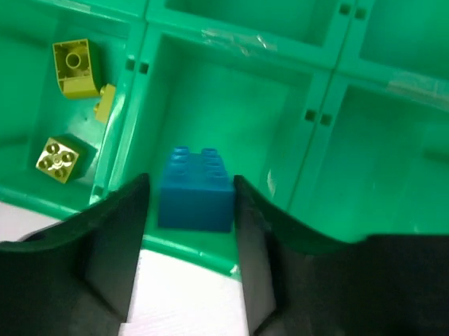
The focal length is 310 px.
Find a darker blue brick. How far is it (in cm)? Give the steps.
Pixel: (196, 193)
Edge pixels: (159, 187), (232, 191)
Apparent span = sqrt((232 - 159)^2 + (191 - 187)^2) = 73 px
Physical span: about 3.0 cm
Distance = focal length * physical span / apparent span = 310 * 3.0 / 73 = 12.7 cm
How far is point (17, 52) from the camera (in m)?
0.246
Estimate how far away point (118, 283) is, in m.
0.098
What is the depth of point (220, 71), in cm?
27.2
